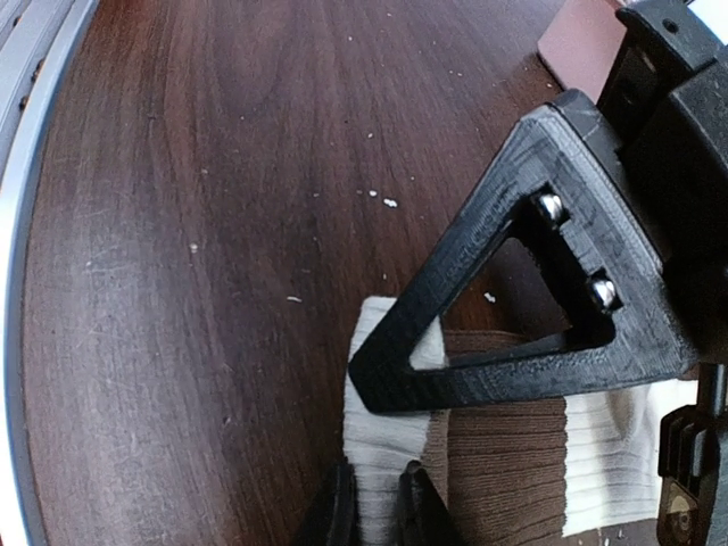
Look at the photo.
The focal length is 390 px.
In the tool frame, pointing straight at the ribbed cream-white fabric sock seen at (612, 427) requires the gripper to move down.
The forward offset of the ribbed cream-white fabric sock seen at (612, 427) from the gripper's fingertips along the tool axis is 0.034 meters.
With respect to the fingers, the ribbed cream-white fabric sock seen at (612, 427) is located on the right.
